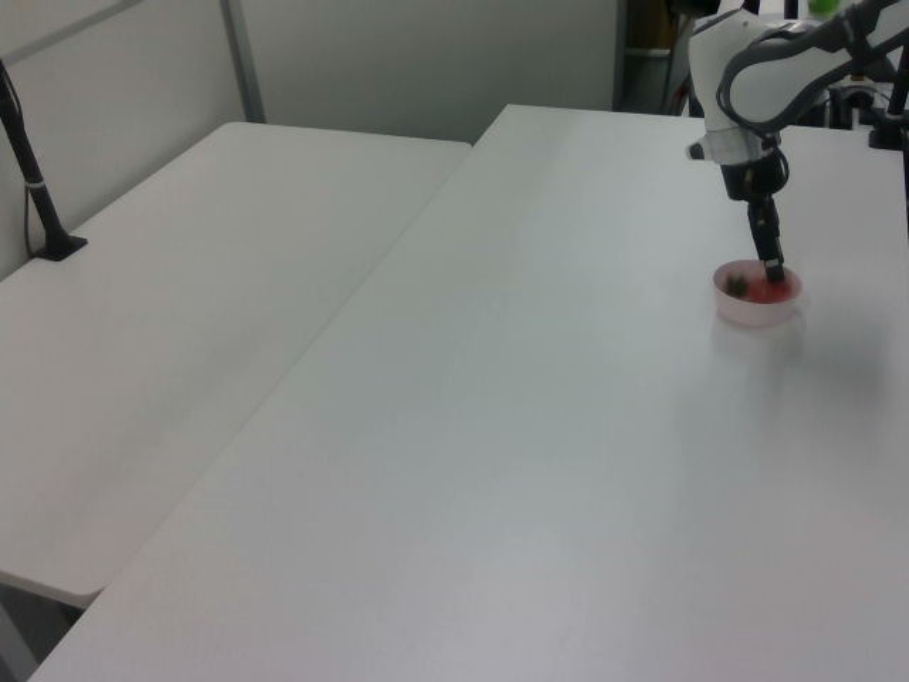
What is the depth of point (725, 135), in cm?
111.5
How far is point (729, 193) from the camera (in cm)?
117.1
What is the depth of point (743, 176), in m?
1.136
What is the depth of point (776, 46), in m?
0.967
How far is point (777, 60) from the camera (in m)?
0.954
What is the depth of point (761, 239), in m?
1.142
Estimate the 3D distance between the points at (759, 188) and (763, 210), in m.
0.032
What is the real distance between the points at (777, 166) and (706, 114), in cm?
11.7
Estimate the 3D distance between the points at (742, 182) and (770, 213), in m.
0.062
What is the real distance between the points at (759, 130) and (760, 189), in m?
0.142
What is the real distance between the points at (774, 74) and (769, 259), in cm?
28.2
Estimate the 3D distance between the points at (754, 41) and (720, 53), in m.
0.041
